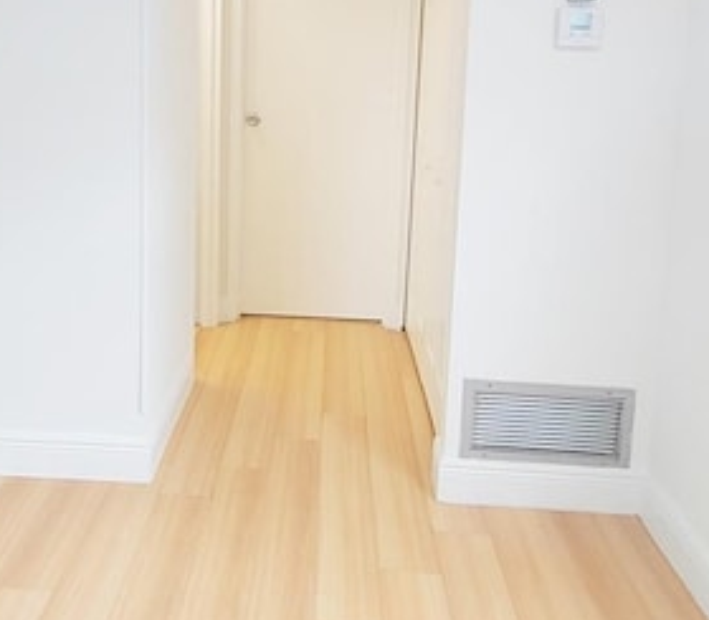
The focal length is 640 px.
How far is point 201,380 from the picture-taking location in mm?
2860

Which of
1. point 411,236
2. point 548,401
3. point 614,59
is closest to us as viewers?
point 614,59

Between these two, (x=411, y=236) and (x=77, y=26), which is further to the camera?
(x=411, y=236)

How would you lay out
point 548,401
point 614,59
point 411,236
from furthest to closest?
point 411,236 → point 548,401 → point 614,59

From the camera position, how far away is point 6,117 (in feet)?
6.22

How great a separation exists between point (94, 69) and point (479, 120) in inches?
44.8

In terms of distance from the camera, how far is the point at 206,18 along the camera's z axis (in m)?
2.60

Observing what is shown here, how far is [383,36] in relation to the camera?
9.69 feet

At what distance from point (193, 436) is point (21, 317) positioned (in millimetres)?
709

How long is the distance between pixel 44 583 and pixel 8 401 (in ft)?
2.03

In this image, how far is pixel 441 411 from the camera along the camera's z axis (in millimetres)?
2173

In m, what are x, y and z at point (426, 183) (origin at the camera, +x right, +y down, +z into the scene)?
(0.33, -0.60, 2.81)

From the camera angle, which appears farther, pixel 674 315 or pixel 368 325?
pixel 368 325

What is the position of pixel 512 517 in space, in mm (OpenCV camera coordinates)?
(485, 579, 2066)

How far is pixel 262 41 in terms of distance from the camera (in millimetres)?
3005

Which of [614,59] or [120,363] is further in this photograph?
[120,363]

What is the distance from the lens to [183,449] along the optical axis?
2.38 m

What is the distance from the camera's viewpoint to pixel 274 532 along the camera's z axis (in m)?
1.99

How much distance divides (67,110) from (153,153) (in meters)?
0.27

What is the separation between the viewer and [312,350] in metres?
3.17

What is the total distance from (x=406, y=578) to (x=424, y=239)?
1.40 m

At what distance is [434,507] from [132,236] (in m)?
1.23

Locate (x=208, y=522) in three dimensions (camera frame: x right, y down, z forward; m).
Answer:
(-0.40, 0.56, 2.04)
